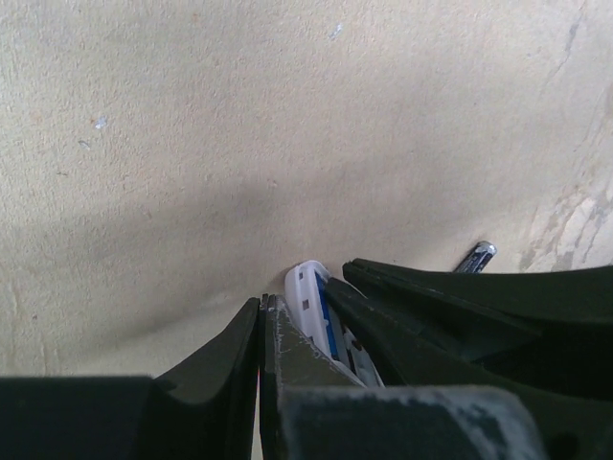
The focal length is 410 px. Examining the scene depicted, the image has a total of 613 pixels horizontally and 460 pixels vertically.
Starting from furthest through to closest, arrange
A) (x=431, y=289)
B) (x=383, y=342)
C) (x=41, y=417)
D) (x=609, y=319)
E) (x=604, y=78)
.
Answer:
(x=604, y=78)
(x=431, y=289)
(x=383, y=342)
(x=609, y=319)
(x=41, y=417)

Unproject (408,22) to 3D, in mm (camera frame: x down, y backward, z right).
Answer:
(-85, -170, 42)

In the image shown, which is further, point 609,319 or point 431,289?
point 431,289

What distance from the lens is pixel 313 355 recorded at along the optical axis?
0.092 m

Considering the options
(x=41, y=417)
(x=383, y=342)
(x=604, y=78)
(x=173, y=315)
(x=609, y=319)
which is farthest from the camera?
(x=604, y=78)

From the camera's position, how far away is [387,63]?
170mm

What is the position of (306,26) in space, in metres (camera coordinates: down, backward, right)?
(-0.073, -0.148, 0.000)

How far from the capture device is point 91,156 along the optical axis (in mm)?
124

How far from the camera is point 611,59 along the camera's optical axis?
0.249 m

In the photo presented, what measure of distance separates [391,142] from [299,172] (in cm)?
4.7

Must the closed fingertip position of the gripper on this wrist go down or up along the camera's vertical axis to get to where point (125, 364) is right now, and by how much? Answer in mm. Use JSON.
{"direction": "down", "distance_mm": 24}

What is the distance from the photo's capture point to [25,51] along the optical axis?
109mm

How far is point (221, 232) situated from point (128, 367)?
0.200 ft

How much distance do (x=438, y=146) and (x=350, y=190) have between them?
5.3 centimetres

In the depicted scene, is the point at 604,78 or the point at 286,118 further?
the point at 604,78

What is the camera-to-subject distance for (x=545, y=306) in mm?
100

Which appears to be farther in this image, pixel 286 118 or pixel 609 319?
pixel 286 118

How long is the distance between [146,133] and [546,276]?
12.4 centimetres

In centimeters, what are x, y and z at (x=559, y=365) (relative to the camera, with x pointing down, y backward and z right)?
(3.4, -10.3, 6.3)

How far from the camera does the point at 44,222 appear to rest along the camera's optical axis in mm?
122

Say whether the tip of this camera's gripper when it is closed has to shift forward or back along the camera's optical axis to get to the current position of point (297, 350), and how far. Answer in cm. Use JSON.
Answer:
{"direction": "back", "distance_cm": 5.4}

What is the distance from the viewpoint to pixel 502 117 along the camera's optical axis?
0.215 metres

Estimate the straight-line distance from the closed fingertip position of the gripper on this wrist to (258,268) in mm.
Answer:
22

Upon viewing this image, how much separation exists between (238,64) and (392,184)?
88 mm

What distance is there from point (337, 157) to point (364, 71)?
3.5 cm

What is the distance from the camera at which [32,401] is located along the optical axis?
32mm

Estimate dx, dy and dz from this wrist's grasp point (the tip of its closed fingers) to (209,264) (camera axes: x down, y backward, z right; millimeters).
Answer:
(-12, -7, -23)
